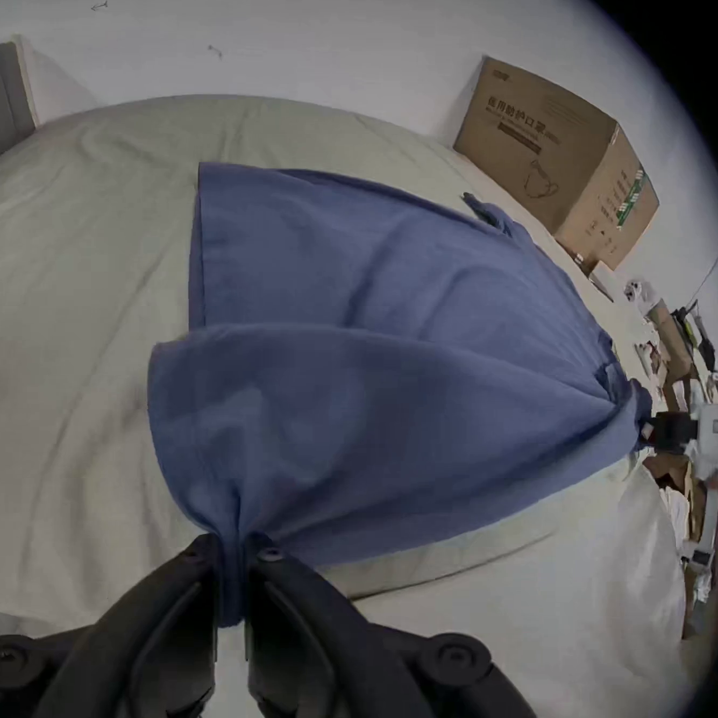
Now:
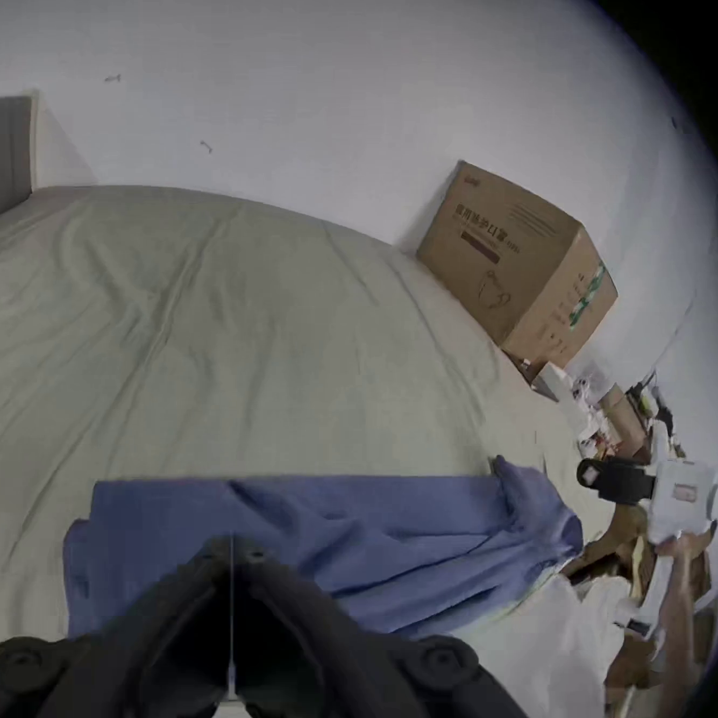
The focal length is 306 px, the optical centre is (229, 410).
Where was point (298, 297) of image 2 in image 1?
[354, 162]
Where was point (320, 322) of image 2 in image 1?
[384, 182]
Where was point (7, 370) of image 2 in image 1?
[46, 241]
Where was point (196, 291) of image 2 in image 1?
[246, 156]
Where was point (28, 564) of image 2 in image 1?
[90, 432]
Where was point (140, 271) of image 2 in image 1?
[179, 147]
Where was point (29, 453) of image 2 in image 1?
[83, 304]
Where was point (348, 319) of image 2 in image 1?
[410, 183]
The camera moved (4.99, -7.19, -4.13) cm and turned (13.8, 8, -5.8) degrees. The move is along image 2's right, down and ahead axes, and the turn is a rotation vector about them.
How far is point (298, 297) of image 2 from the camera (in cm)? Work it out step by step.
In image 1: (354, 162)
Lens distortion: too large to triangulate
Depth by eye ≈ 46.8 cm
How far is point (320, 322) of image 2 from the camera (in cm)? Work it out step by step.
In image 1: (384, 182)
Lens distortion: too large to triangulate
Depth by eye ≈ 43.3 cm
